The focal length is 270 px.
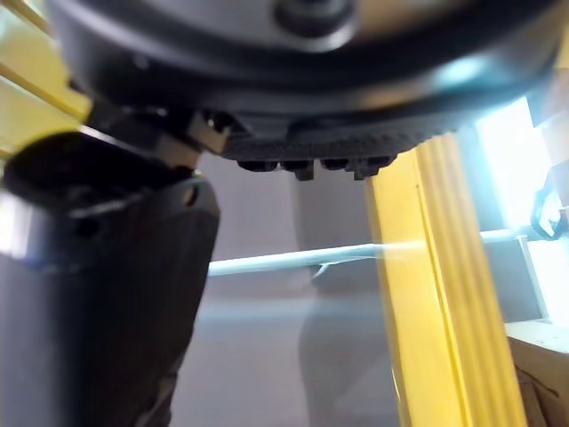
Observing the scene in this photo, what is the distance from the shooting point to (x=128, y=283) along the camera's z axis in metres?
0.051

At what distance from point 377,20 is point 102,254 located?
5.7 cm

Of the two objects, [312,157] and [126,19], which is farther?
[312,157]

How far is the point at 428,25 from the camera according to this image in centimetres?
4.0

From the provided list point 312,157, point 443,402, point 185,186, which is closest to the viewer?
point 185,186

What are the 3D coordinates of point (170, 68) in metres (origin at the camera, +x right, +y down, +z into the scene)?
(-0.020, -0.025, 0.044)

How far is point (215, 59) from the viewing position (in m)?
0.043

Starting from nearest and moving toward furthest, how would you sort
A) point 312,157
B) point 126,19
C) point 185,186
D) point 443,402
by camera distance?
point 126,19
point 185,186
point 312,157
point 443,402

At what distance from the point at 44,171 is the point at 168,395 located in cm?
6.3

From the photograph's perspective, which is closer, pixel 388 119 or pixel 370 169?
pixel 388 119

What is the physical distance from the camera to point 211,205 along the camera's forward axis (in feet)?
0.226

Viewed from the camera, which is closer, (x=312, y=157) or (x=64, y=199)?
(x=64, y=199)

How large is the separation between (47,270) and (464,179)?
0.261m

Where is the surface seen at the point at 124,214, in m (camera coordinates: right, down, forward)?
(-0.029, -0.001, 0.046)

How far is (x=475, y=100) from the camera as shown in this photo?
0.051 meters

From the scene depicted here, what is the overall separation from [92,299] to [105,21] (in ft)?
0.144

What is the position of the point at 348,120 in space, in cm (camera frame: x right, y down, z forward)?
(1.2, -2.1, 5.6)

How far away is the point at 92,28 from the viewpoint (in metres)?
0.040

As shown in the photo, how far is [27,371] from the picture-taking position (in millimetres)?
44

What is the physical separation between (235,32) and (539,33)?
0.048 m

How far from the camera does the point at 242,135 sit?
68mm

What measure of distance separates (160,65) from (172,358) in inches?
2.66

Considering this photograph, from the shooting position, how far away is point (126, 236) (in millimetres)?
48
